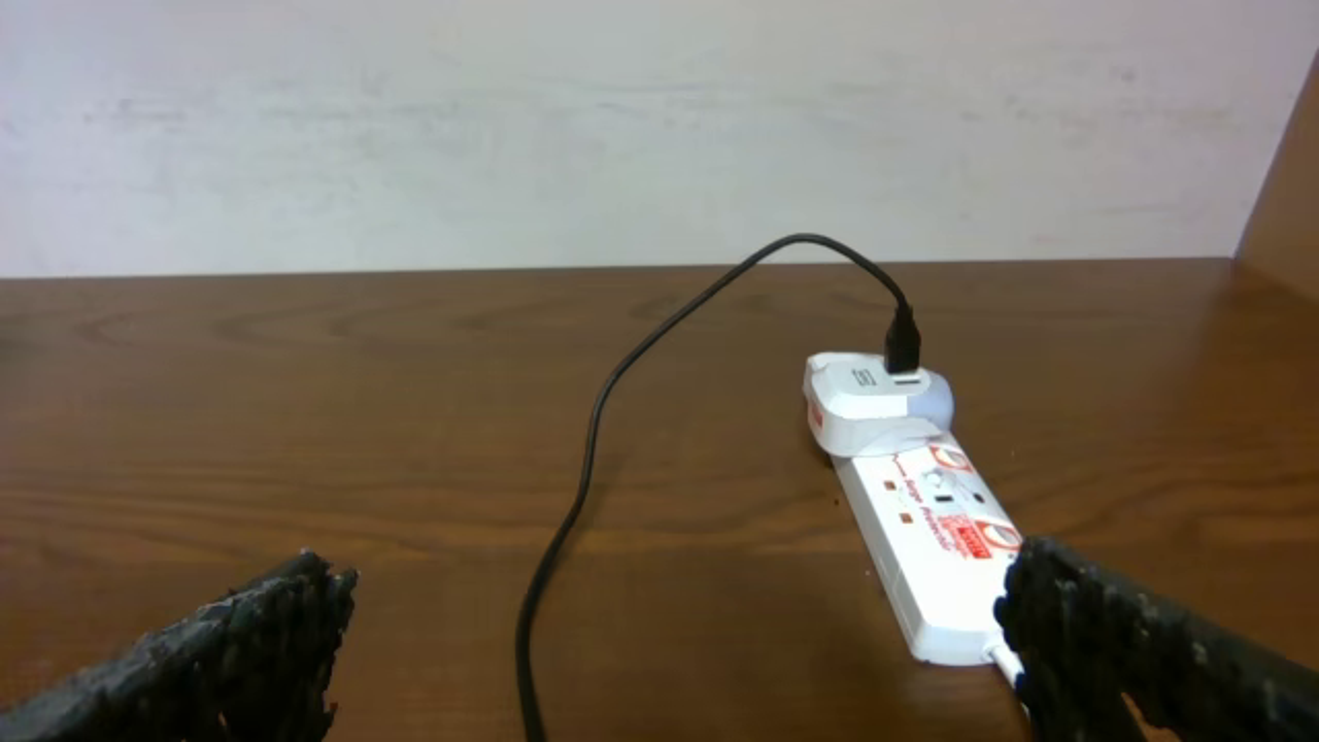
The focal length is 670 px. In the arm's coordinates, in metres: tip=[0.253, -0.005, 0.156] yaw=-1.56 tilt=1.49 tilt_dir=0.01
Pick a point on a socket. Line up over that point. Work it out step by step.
Socket: at (932, 545)
Spot straight below the gripper: below the image
Offset right in the image ≈ 0.120 m
Offset up in the image ≈ 0.153 m
Image right, in the arm's axes = (cos(yaw), sin(yaw)) = (cos(-1.56), sin(-1.56)) = (0.011, -1.000)
Image up, in the arm's axes = (-sin(yaw), cos(yaw)) = (1.000, 0.011)
Move = offset right * image right + offset up * image up = 0.120 * (0.011, -1.000) + 0.153 * (1.000, 0.011) = (0.154, -0.118) m
New position = tip + move = (0.253, -0.005) + (0.154, -0.118) = (0.407, -0.123) m
Length of the move = sqrt(0.154^2 + (-0.118)^2) = 0.194 m
Lined up already (within 0.02 m)? 0.194 >= 0.02, so no
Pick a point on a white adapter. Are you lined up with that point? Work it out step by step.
White adapter: at (876, 392)
Spot straight below the gripper: below the image
Offset right in the image ≈ 0.109 m
Offset up in the image ≈ 0.224 m
Image right, in the arm's axes = (cos(yaw), sin(yaw)) = (cos(-1.56), sin(-1.56)) = (0.011, -1.000)
Image up, in the arm's axes = (-sin(yaw), cos(yaw)) = (1.000, 0.011)
Move = offset right * image right + offset up * image up = 0.109 * (0.011, -1.000) + 0.224 * (1.000, 0.011) = (0.225, -0.107) m
New position = tip + move = (0.253, -0.005) + (0.225, -0.107) = (0.478, -0.112) m
Length of the move = sqrt(0.225^2 + (-0.107)^2) = 0.249 m
Lined up (within 0.02 m)? 0.249 >= 0.02, so no
